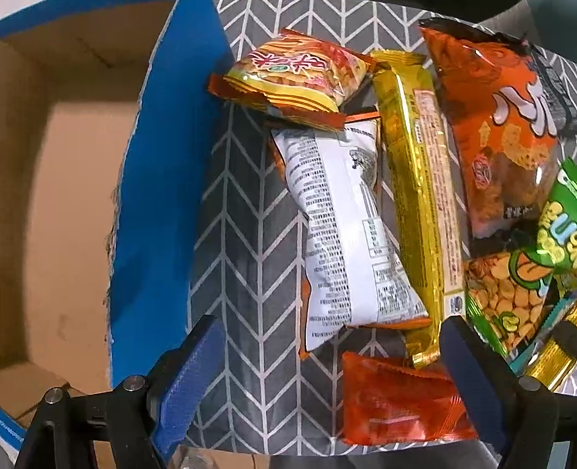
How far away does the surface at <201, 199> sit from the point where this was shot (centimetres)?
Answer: 21.8 cm
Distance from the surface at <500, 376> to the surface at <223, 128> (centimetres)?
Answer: 21.9 cm
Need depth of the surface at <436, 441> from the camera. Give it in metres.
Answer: 0.208 m
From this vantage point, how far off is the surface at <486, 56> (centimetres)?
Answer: 14.1 cm
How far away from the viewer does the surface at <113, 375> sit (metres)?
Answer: 0.107 m
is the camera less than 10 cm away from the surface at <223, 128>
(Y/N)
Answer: N
